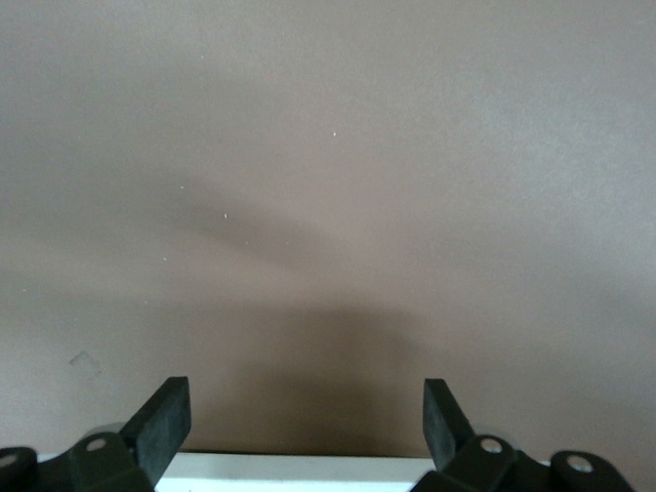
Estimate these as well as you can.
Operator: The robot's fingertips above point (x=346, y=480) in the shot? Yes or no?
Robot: Yes.
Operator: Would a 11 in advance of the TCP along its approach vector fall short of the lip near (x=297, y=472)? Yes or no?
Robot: no
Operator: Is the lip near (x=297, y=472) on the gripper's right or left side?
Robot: I'd say left.
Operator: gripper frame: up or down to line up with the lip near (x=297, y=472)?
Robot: Shift down.
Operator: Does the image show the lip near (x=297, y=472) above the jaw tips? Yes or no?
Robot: No.
